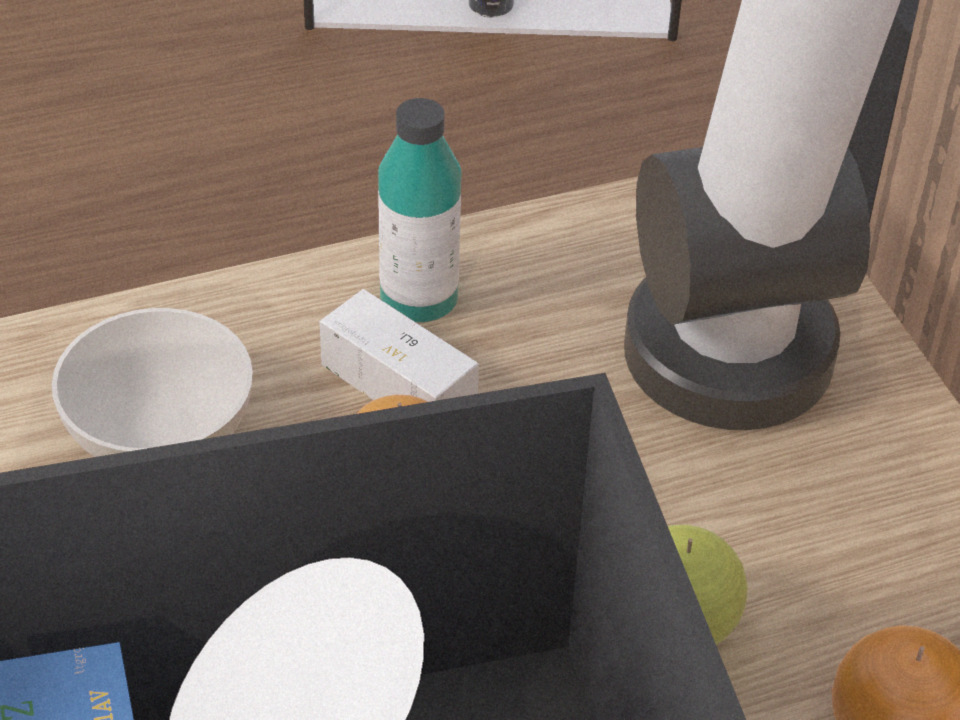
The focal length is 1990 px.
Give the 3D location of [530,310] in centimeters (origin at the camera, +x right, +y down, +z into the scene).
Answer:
(3.4, -3.3, 133.5)

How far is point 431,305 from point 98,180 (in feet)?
4.239

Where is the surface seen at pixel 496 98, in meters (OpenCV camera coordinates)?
(0.022, -0.348, 2.648)

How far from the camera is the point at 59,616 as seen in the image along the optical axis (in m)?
1.008

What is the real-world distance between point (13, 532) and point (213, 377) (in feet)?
1.041

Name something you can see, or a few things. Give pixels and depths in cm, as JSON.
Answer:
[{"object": "bottle", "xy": [419, 215], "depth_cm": 125.6}]

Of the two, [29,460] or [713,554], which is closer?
[713,554]

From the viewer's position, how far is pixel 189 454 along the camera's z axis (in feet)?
3.106

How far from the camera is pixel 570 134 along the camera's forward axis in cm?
260.0

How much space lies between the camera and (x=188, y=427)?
124.8 cm

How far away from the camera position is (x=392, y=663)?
2.963 feet

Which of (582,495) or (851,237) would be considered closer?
(582,495)

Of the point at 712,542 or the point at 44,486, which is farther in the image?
the point at 712,542

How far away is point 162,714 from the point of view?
109.0cm

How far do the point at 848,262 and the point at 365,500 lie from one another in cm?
36.3

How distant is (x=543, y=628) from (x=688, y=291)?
21.9cm

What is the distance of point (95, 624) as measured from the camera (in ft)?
3.347

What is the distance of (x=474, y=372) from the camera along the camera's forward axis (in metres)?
1.244
